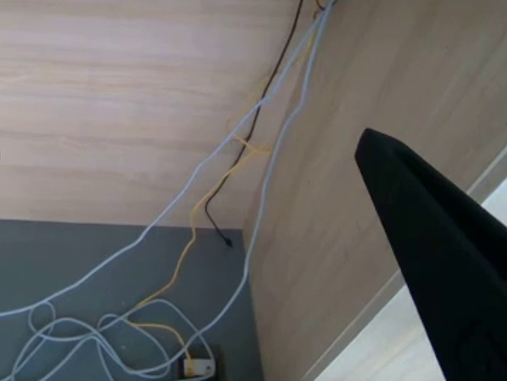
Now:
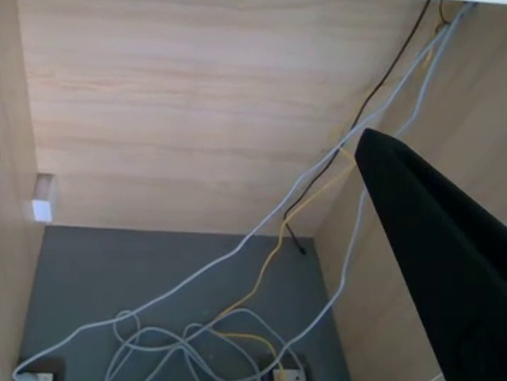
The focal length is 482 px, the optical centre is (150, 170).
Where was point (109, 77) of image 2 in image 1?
[6, 66]
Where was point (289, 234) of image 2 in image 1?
[212, 225]
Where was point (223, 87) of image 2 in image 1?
[120, 76]
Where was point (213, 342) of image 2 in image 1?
[127, 332]
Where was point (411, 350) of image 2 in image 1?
[301, 338]
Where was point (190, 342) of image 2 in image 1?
[103, 332]
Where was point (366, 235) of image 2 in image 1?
[274, 226]
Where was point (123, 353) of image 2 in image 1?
[35, 343]
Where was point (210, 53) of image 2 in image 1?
[100, 41]
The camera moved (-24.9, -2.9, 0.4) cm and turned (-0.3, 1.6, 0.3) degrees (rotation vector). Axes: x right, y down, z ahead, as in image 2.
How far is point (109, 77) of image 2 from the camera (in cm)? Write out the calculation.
Same point in image 1: (6, 66)
Lens distortion: small
Corrected for the turn = (6, 66) rotated by (0.3, -1.6, -0.3) degrees = (-10, 63)
Disparity in x = -10 - 109 = -119 px
Pixels from centre = -10 - 150 = -160 px
Depth = (focal length * move right - pixels from centre * move ahead) / disparity = (482 * (-24.9) - (-160) * 0.4) / (-119) = (-12001.8 - (-64)) / (-119) = -11937.8 / (-119) = 100.3 cm
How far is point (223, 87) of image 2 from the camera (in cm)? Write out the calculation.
Same point in image 1: (120, 76)
Lens distortion: small
Corrected for the turn = (120, 76) rotated by (0.3, -1.6, -0.3) degrees = (106, 73)
Disparity in x = 106 - 223 = -117 px
Pixels from centre = 106 - 150 = -44 px
Depth = (focal length * move right - pixels from centre * move ahead) / disparity = (482 * (-24.9) - (-44) * 0.4) / (-117) = (-12001.8 - (-17.6)) / (-117) = -11984.2 / (-117) = 102.4 cm
